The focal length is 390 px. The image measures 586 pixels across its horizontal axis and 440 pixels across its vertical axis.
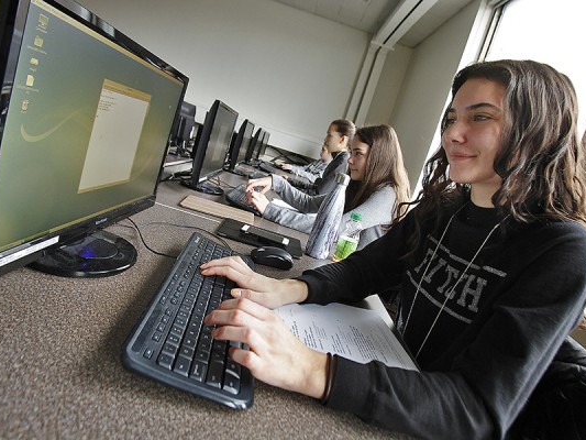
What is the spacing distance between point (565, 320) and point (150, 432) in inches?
21.9

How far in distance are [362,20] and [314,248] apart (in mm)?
4685

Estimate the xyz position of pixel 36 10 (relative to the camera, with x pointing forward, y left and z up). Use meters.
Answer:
(0.42, 0.27, 0.22)

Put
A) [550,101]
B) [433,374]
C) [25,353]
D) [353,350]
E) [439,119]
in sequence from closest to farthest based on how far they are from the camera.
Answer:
[25,353], [433,374], [353,350], [550,101], [439,119]

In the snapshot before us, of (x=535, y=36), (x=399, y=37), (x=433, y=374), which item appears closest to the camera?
(x=433, y=374)

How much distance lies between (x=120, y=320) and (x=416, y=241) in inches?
28.4

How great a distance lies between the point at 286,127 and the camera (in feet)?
18.3

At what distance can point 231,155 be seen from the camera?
9.37 feet

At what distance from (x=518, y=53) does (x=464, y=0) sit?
875mm

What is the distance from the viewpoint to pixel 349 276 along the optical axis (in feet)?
2.99

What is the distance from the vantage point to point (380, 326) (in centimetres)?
78

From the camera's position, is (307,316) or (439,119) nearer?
(307,316)

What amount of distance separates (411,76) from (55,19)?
205 inches

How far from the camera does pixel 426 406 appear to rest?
49 centimetres

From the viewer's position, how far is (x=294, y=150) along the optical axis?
18.5ft

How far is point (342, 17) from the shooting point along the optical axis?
199 inches

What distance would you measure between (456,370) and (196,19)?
583 centimetres

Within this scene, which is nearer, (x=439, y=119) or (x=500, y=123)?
(x=500, y=123)

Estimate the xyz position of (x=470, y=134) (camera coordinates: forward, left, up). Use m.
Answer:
(0.84, -0.39, 0.19)

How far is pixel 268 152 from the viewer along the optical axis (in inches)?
231

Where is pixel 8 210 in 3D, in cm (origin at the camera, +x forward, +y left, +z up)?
(47, 34, 1)

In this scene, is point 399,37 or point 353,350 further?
point 399,37

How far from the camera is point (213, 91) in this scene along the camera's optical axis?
556 centimetres
